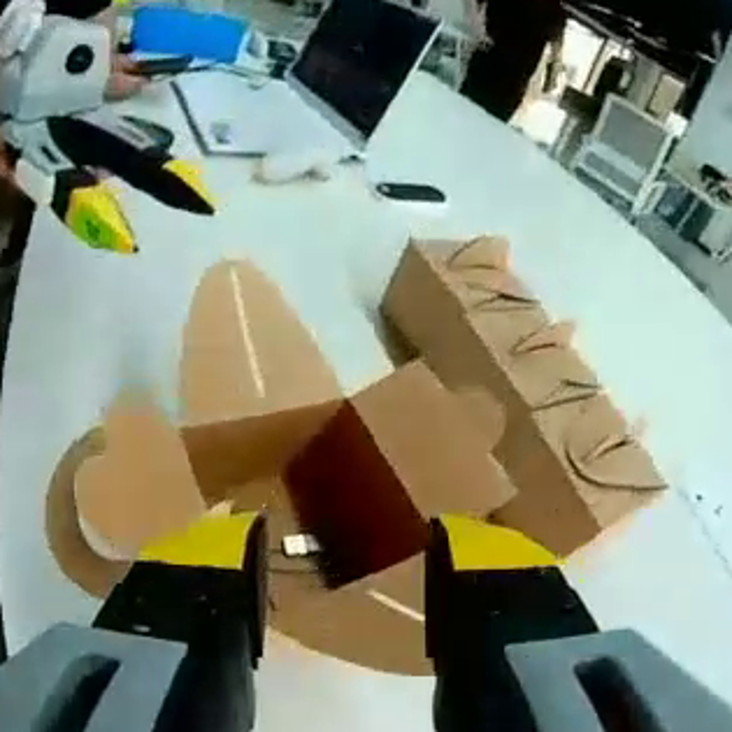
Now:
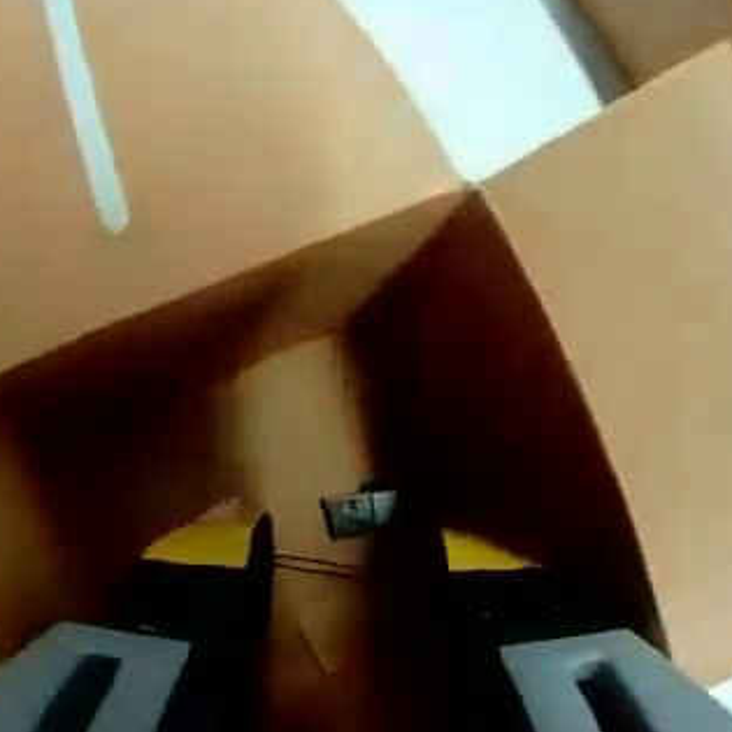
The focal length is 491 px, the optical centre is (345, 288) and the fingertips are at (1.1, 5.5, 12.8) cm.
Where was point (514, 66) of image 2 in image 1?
[356, 361]
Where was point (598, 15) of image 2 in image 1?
[401, 331]
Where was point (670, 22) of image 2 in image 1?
[433, 332]
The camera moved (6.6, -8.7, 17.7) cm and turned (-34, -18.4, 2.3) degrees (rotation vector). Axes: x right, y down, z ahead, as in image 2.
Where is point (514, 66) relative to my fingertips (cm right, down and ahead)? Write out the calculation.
In image 1: (356, 361)
Lens distortion: too large to triangulate
Estimated depth ≈ 17.4 cm
Right of the camera ≈ 6.8 cm
Down from the camera ≈ -8.9 cm
Offset = (right, down, depth) − fingertips = (6.8, -8.9, 17.4) − (1.1, 5.5, 12.8) = (5.7, -14.4, 4.6) cm
Would the fingertips close on that exact spot? no
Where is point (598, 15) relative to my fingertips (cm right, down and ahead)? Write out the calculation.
In image 1: (401, 331)
Lens distortion: too large to triangulate
Estimated depth ≈ 17.7 cm
Right of the camera ≈ 11.5 cm
Down from the camera ≈ -12.5 cm
Offset = (right, down, depth) − fingertips = (11.5, -12.5, 17.7) − (1.1, 5.5, 12.8) = (10.4, -18.0, 4.9) cm
Would the fingertips close on that exact spot? no
